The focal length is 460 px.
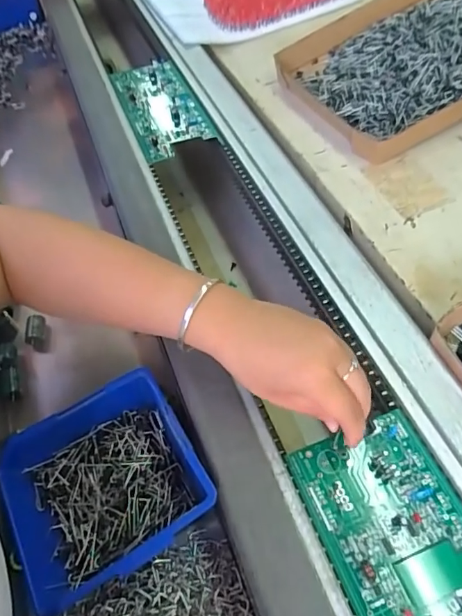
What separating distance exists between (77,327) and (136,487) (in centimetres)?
17.8

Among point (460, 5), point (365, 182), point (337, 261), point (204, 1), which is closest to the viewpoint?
point (337, 261)

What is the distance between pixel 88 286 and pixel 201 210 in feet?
1.067

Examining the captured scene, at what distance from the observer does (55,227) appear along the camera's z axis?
1.116 ft

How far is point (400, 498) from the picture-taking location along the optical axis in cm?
31.7

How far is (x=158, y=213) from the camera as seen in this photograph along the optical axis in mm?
482

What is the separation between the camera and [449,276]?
426 millimetres

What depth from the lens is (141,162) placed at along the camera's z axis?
52.3cm

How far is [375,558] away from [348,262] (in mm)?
234

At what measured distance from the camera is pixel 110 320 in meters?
0.356

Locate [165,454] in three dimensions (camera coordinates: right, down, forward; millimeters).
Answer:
(-51, 112, 363)

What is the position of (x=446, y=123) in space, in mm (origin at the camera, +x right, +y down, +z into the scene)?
(242, -210, 513)

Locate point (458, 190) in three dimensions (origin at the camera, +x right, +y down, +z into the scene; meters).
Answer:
(0.236, -0.124, 0.479)

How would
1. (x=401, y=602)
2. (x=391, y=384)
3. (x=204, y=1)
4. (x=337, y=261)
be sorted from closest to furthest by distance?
1. (x=401, y=602)
2. (x=391, y=384)
3. (x=337, y=261)
4. (x=204, y=1)

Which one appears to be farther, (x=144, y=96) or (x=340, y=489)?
(x=144, y=96)

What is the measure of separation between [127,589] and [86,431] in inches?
4.49

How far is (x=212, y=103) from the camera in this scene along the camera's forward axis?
612mm

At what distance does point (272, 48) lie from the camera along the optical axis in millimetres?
652

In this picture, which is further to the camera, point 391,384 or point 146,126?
point 146,126

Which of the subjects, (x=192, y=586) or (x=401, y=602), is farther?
(x=192, y=586)

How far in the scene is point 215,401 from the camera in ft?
1.134

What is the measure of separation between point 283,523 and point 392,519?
0.242ft

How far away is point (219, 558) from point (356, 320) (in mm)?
210
